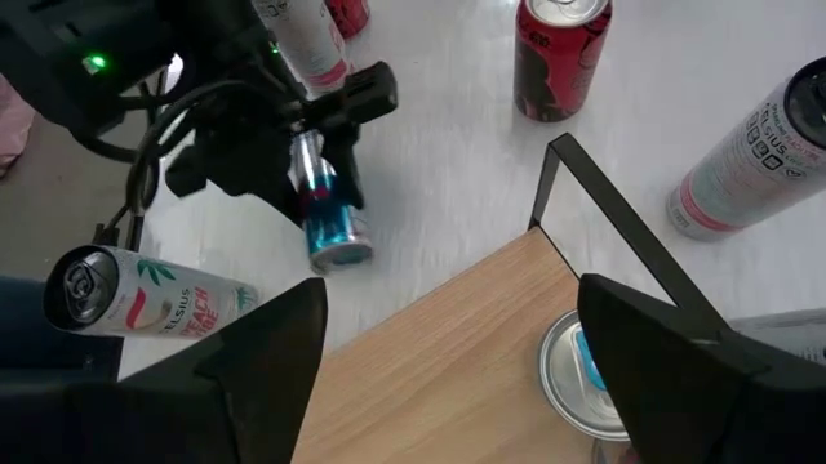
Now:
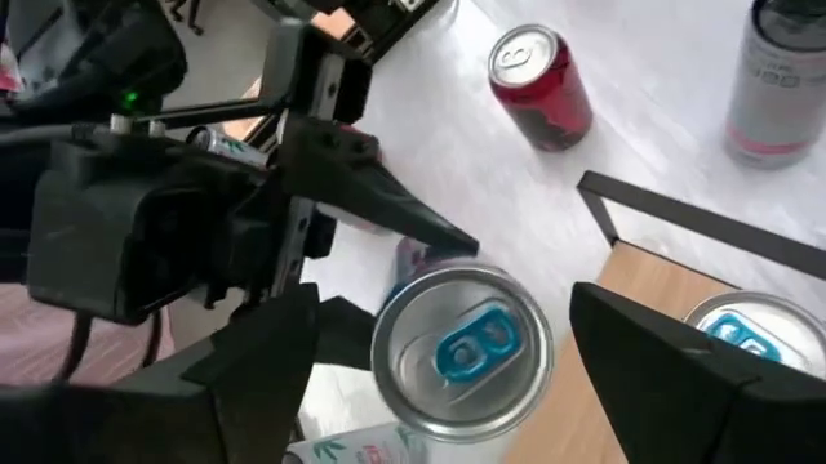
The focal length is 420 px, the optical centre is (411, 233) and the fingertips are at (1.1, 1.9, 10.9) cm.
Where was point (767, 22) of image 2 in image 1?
[795, 99]
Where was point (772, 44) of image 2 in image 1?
[788, 119]
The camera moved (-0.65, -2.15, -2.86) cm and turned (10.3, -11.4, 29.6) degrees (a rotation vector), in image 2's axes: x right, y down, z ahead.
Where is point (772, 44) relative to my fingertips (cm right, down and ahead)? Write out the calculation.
Match in image 1: (788, 119)
Lens distortion: small
With the camera's turn undone = (788, 119) rotated by (-10.3, 11.4, -29.6) degrees = (818, -32)
Disparity in y = -32 - 44 = -76 px
Pixels from centre = -32 - 233 = -265 px
Depth = (focal length × move down - pixels from centre × move ahead) / disparity = (420 × (-2.15) - (-265) × (-2.86)) / (-76) = (-903 - 757.9) / (-76) = -1660.9 / (-76) = 21.9 cm
Right of the camera ≈ 19.1 cm
Down from the camera ≈ -9.9 cm
Offset = (right, down, depth) - fingertips = (19.1, -9.9, 21.9) - (1.1, 1.9, 10.9) = (18.0, -11.8, 11.0) cm
Would the fingertips close on that exact spot? no
